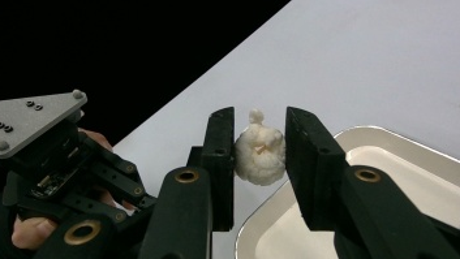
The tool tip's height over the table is 12.4 cm.
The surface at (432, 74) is 0.0 cm above the table.
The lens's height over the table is 19.1 cm.
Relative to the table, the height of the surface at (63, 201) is 11.0 cm.
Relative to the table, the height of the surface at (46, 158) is 14.0 cm.
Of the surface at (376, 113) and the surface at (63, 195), the surface at (376, 113) is lower.
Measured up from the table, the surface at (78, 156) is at 12.1 cm.
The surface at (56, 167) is 12.8 cm above the table.
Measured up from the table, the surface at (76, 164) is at 11.8 cm.
